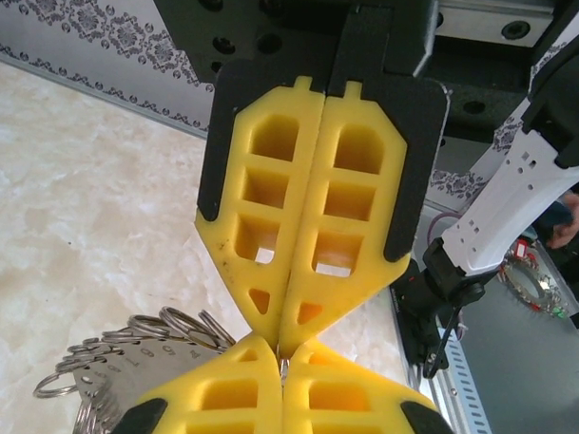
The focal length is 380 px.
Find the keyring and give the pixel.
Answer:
(122, 337)

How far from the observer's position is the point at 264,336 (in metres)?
0.088

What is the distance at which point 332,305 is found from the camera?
0.279ft

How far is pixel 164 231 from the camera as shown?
1.550 feet

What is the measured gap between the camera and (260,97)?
0.086 m

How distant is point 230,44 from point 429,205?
0.808 meters

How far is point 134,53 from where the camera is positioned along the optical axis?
622 millimetres

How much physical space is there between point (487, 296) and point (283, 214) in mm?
750

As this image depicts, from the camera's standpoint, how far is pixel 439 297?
53.2 cm

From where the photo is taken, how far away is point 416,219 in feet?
0.265

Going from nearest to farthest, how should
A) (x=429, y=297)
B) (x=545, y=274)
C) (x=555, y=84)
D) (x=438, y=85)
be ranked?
(x=438, y=85) < (x=555, y=84) < (x=429, y=297) < (x=545, y=274)

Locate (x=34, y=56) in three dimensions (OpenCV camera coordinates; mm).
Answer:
(-430, -271, 619)

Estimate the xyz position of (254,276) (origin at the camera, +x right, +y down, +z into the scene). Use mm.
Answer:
(-8, 14, 88)

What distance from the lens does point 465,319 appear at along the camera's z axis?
639mm

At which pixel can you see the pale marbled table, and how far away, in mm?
(67, 202), 435 mm

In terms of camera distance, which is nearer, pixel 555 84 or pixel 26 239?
pixel 555 84

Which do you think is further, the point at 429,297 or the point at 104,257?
the point at 429,297

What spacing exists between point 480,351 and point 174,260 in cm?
50.2

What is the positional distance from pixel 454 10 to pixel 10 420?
387mm
